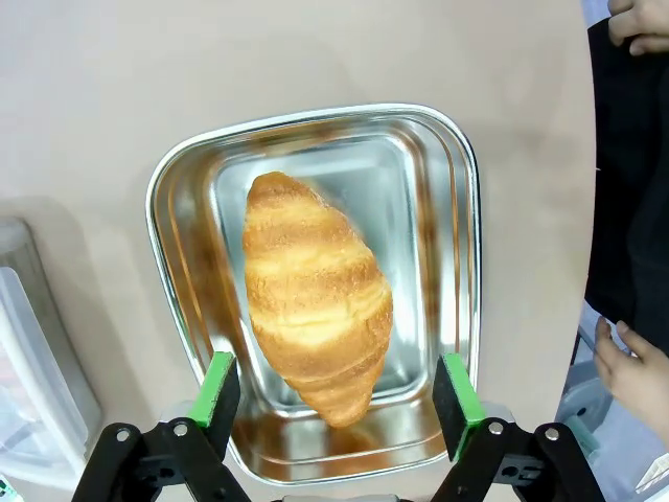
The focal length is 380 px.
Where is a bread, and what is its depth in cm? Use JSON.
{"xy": [319, 295], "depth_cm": 15.4}
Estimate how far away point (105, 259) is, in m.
0.191
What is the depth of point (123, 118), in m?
0.167
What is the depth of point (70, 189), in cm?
17.6
